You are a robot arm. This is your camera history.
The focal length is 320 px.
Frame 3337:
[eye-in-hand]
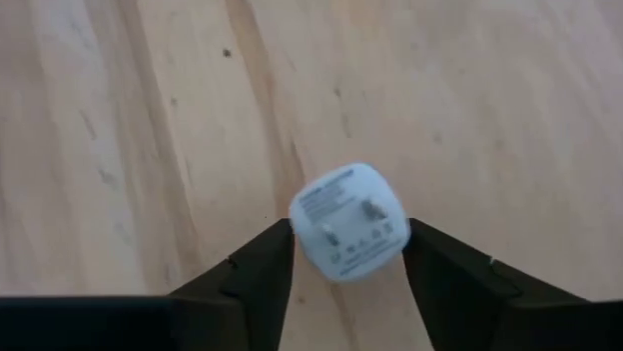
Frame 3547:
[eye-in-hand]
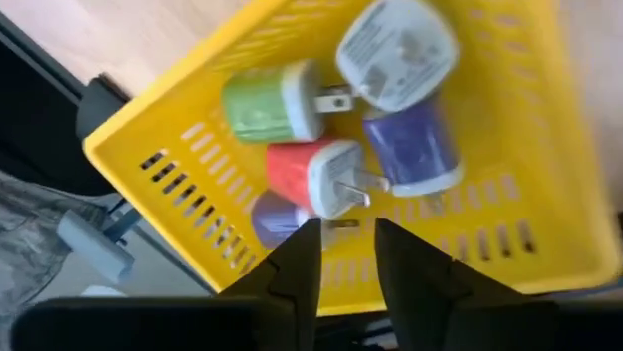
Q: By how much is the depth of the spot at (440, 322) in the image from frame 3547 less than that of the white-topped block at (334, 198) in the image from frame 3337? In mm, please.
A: 31 mm.
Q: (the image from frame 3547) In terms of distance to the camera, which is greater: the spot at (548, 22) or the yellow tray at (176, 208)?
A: The yellow tray at (176, 208).
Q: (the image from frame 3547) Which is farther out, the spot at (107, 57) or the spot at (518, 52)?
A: The spot at (107, 57).
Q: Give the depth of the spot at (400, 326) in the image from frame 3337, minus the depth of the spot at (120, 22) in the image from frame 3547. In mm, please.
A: -50 mm.
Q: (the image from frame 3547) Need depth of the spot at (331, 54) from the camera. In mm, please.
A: ~136 mm.
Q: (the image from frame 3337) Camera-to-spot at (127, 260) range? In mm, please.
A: ~133 mm.
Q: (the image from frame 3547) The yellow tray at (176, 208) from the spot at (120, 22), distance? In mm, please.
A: ~105 mm.
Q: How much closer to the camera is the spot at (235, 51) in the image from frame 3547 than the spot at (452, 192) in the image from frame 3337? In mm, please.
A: 21 mm.
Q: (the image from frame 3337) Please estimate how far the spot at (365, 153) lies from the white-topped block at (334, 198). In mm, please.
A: ~45 mm.
